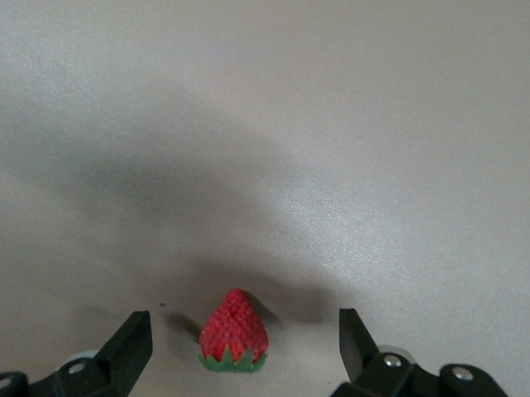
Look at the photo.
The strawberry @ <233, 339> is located 2.7 centimetres from the end effector's fingertips.
